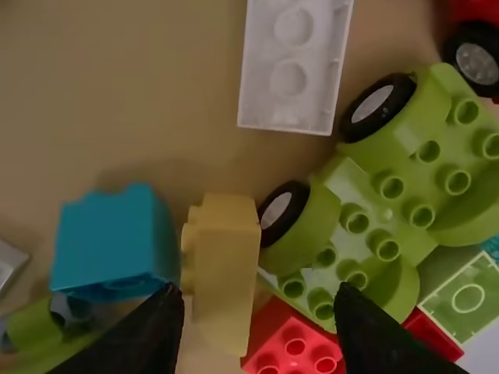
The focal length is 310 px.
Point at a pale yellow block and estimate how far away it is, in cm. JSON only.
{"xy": [222, 269], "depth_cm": 9.4}
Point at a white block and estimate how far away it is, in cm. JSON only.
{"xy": [292, 70], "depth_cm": 10.1}
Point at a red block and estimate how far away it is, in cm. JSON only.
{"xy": [292, 339], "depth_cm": 12.0}
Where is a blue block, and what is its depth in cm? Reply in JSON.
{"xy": [113, 242], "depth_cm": 9.5}
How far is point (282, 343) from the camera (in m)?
0.121
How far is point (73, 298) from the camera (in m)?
0.115
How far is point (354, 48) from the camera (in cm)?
11.0
